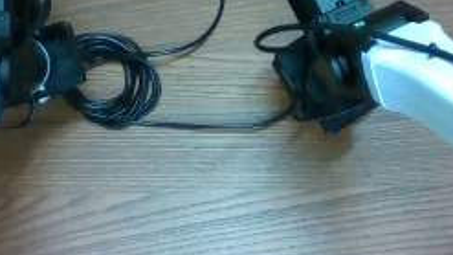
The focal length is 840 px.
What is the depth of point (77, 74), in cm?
82.5
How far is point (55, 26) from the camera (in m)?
0.829
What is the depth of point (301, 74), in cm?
84.9
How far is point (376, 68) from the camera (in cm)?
64.1
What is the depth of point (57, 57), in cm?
82.9
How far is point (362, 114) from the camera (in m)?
0.850
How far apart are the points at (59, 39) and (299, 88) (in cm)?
24.5
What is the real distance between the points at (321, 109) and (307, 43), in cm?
6.9
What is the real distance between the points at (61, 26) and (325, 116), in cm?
27.9
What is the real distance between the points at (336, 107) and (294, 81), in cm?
5.0
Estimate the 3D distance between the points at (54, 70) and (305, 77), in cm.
24.9
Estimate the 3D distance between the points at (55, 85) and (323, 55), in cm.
28.3
